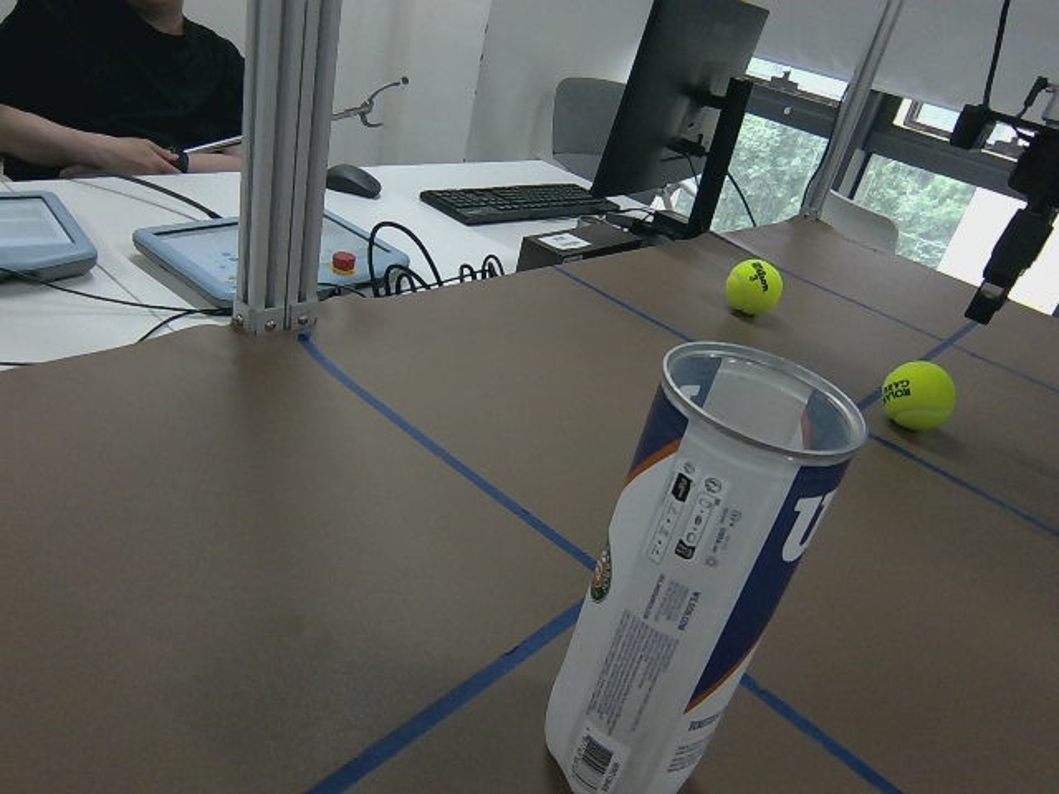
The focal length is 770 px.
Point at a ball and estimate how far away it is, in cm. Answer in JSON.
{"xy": [917, 389], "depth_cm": 77.2}
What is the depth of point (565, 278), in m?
0.95
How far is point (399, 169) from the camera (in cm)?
160.4
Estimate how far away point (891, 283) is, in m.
1.25
